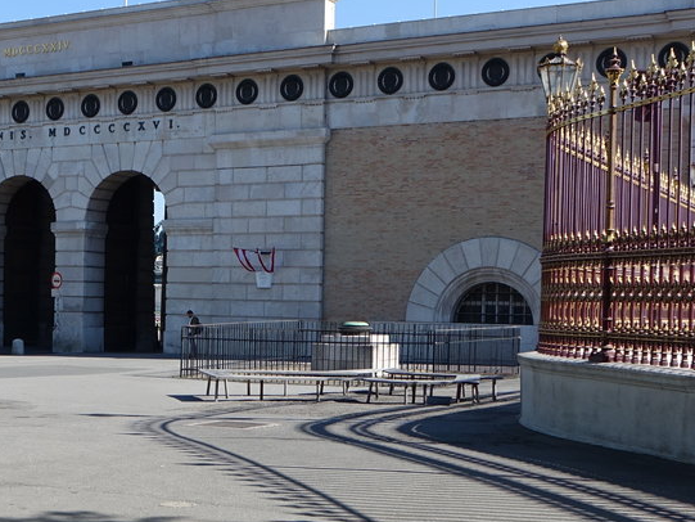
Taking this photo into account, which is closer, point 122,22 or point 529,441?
point 529,441

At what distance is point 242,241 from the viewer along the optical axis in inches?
1290

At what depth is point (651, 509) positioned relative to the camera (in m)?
8.86

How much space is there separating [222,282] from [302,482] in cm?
2342

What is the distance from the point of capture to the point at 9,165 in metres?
36.2

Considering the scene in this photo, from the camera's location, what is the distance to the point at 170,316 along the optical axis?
33.3 meters

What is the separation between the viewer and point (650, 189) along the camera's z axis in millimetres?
12422

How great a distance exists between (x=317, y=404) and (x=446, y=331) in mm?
10695

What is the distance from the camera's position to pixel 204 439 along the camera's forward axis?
12874mm

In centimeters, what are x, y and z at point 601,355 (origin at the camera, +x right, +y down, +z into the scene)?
(268, 102, 1289)

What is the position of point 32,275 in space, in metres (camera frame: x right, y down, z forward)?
(-11.33, 0.51, 41.06)

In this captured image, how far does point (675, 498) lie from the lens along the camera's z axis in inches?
367

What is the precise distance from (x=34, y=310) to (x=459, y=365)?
62.6 feet

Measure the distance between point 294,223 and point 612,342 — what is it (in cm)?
1985

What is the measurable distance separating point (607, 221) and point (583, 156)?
1.03m

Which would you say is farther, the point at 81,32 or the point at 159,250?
the point at 159,250

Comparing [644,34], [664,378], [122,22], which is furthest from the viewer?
[122,22]

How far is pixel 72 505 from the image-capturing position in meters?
8.33

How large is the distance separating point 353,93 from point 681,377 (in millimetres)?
21254

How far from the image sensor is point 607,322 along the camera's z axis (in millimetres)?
12739

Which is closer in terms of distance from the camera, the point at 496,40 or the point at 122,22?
the point at 496,40

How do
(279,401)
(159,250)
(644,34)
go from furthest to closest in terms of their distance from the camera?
(159,250), (644,34), (279,401)

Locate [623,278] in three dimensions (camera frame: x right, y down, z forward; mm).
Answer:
(2814, 190, 12515)
